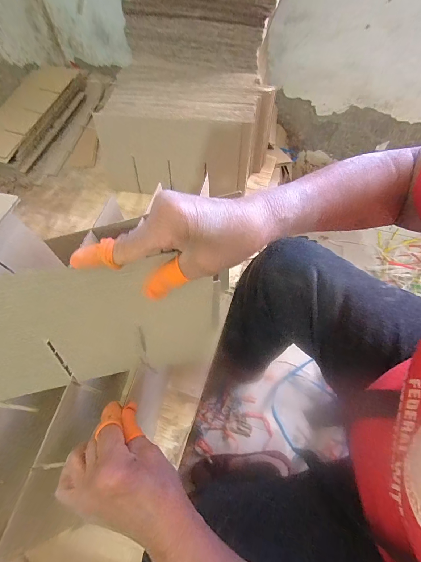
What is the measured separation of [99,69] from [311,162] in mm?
791

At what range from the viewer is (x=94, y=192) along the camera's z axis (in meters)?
0.684

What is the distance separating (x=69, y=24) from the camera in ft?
2.565

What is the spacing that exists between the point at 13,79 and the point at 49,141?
0.184 m

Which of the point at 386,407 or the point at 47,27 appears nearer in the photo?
the point at 386,407

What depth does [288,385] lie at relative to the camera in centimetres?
79.2

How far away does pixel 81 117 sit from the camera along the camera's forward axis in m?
0.806

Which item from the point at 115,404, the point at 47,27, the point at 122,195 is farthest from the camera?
the point at 47,27

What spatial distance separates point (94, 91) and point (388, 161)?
89.9 cm

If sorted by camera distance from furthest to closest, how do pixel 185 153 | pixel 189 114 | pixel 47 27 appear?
pixel 47 27 → pixel 185 153 → pixel 189 114

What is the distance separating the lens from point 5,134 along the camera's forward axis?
68.8 centimetres

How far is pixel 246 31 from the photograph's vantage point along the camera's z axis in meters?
0.565

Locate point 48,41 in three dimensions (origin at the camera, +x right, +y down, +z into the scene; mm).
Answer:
(-475, -703, 802)

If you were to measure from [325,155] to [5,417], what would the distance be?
3.690ft

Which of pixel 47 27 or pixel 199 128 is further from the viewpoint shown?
pixel 47 27

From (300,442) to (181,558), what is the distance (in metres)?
0.607

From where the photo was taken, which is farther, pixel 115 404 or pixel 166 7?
pixel 166 7

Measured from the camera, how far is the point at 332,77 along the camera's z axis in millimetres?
758

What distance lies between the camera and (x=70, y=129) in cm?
79.4

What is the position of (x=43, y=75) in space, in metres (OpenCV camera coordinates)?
(-0.481, -0.593, 0.788)

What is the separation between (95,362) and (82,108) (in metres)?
0.818

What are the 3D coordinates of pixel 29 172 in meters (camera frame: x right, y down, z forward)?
(-0.469, -0.282, 0.707)

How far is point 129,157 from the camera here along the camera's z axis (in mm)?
618
